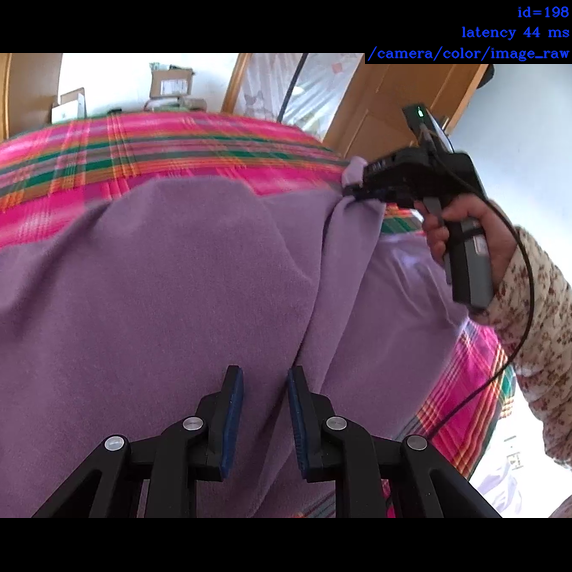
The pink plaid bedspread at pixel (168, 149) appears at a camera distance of 11.8 inches.
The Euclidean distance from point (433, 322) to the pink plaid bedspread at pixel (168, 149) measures 15.3 inches.
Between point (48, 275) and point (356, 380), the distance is 8.2 inches.
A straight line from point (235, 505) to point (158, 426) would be 2.0 inches long.
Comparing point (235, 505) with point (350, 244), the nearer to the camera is point (235, 505).
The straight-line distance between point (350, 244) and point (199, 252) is 5.7 inches.
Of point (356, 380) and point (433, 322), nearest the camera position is point (356, 380).
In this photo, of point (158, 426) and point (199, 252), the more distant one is point (199, 252).
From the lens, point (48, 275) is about 4.3 inches away.
